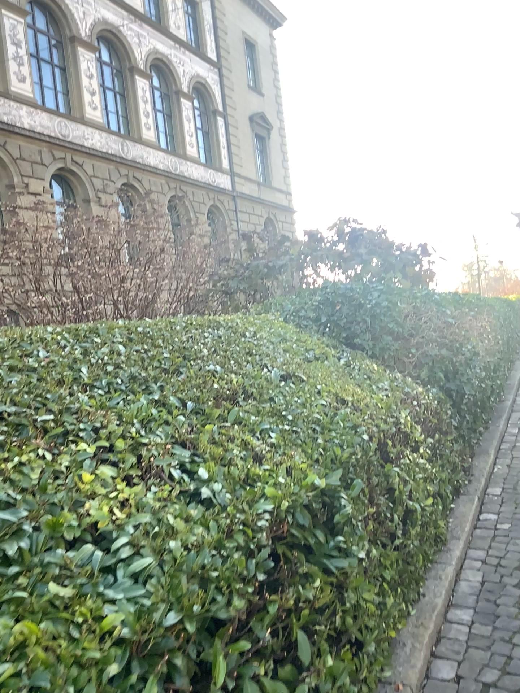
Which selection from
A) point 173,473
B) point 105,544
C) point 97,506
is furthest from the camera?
point 173,473

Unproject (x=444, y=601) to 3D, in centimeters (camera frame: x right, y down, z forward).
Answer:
(93, 132, 290)

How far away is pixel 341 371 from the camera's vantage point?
11.3 feet

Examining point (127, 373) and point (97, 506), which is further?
point (127, 373)

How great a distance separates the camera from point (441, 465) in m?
3.75

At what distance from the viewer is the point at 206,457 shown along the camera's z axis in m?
1.96

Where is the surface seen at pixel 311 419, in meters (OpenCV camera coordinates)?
(0.24, 0.36, 2.57)

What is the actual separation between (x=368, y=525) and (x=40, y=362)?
1574 millimetres

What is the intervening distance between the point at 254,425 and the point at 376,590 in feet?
3.19

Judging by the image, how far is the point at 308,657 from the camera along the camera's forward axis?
5.81ft

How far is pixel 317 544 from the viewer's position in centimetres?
204

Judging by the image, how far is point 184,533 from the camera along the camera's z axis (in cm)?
151

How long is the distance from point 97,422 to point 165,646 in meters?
0.84

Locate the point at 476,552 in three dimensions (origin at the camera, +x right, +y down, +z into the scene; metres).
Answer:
(1.30, 1.27, 3.42)

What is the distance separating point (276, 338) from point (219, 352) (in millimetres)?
587

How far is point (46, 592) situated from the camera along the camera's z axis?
1.23 m

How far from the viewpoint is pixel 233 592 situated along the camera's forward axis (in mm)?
1541

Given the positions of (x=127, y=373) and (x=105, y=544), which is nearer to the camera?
(x=105, y=544)

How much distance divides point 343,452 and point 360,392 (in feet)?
2.76

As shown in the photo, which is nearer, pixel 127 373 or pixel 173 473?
pixel 173 473

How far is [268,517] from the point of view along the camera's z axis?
1863mm

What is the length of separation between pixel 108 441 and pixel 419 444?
83.8 inches

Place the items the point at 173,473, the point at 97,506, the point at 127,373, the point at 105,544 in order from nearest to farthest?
the point at 105,544 → the point at 97,506 → the point at 173,473 → the point at 127,373
